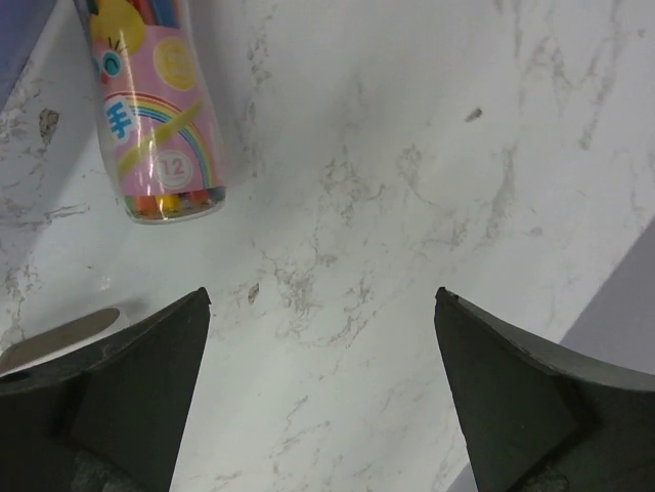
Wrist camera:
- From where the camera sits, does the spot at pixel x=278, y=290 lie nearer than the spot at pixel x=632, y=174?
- yes
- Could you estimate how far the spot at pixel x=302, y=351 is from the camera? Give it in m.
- ~0.260 meters
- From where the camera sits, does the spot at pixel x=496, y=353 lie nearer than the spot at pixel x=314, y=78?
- yes
